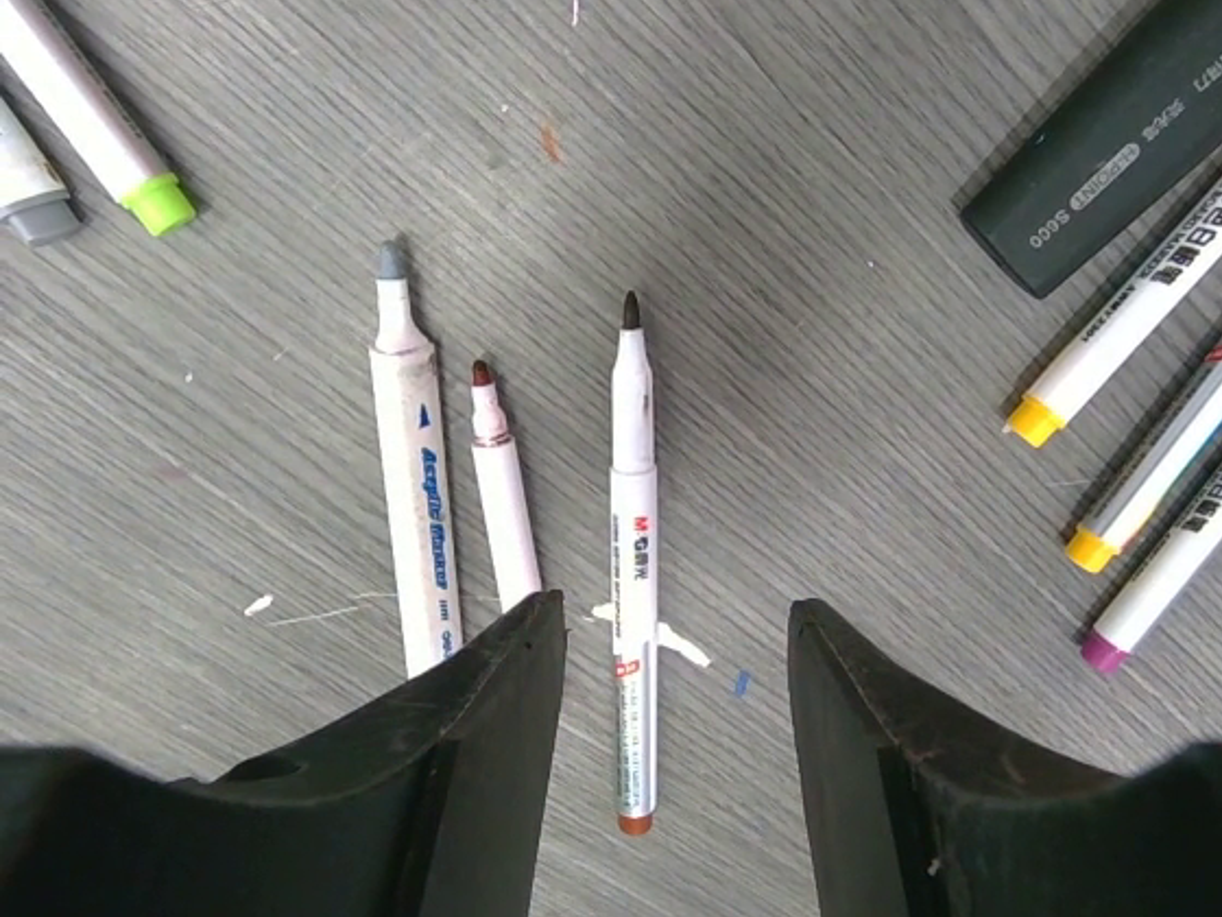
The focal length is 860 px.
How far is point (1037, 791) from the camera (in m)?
0.066
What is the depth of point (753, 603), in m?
0.201
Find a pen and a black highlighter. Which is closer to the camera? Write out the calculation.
Pen: pixel (633, 391), depth ≈ 17.0 cm
Black highlighter: pixel (1218, 49), depth ≈ 14.3 cm
Depths: 14.3 < 17.0
Closer: black highlighter
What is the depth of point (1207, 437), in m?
0.176
